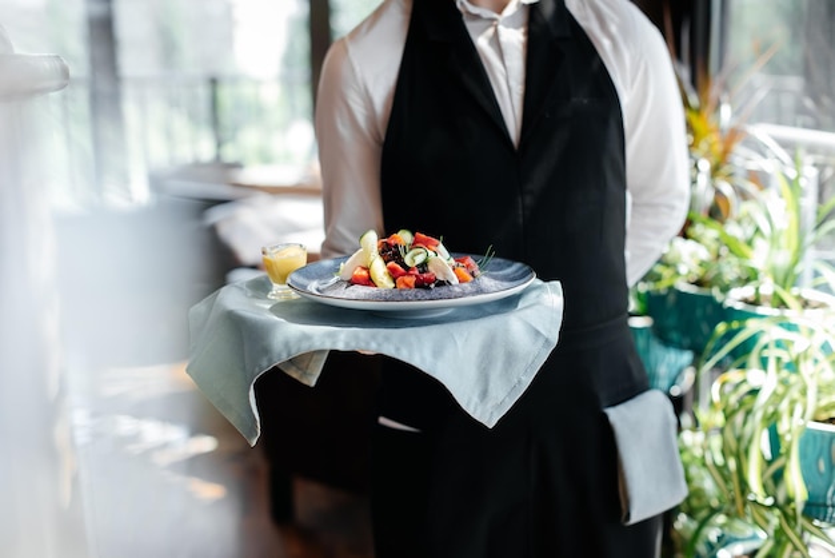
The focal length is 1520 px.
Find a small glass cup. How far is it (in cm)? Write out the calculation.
Pixel: (283, 267)
Endpoints: (276, 299), (287, 243)
Span in the image = √((287 − 276)² + (299 − 243)²) = 57 px
Real span ≈ 6.9 cm
Distance from the camera = focal length × real span / span in the image = 1520 × 6.9 / 57 = 184.0 cm
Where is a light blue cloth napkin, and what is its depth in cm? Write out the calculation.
Pixel: (318, 329)
Endpoints: (192, 347), (555, 345)
Span in the image = √((555 − 192)² + (347 − 345)²) = 363 px
Real span ≈ 39.7 cm
Distance from the camera = focal length × real span / span in the image = 1520 × 39.7 / 363 = 166.2 cm
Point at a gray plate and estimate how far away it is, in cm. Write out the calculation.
Pixel: (410, 299)
Endpoints: (292, 289), (530, 283)
Span in the image = √((530 − 292)² + (289 − 283)²) = 238 px
Real span ≈ 26.6 cm
Distance from the camera = focal length × real span / span in the image = 1520 × 26.6 / 238 = 169.9 cm
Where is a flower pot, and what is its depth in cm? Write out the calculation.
Pixel: (662, 359)
Endpoints: (632, 317), (684, 393)
Span in the image = √((684 − 632)² + (393 − 317)²) = 92 px
Real span ≈ 17.6 cm
Distance from the camera = focal length × real span / span in the image = 1520 × 17.6 / 92 = 290.8 cm
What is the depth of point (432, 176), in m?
2.02
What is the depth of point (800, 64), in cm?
294.2
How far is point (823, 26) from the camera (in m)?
2.85
